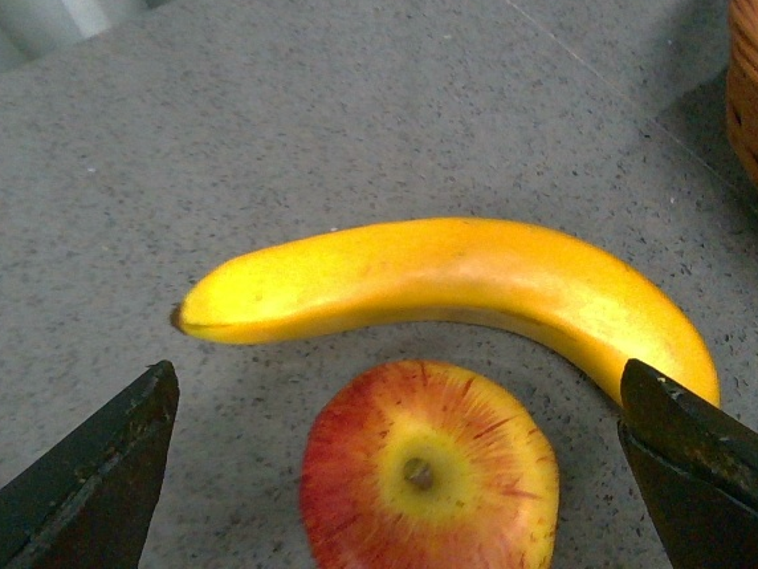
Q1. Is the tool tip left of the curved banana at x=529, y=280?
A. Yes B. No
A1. A. Yes

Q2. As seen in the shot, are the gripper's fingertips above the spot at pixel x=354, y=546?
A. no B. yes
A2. B. yes

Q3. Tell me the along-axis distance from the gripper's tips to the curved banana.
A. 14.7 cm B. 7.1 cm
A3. B. 7.1 cm

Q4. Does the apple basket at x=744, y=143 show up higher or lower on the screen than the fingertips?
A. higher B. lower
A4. A. higher

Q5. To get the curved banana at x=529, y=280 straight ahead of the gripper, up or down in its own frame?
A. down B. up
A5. A. down

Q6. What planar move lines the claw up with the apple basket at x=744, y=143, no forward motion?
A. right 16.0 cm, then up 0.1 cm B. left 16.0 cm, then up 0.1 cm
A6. A. right 16.0 cm, then up 0.1 cm

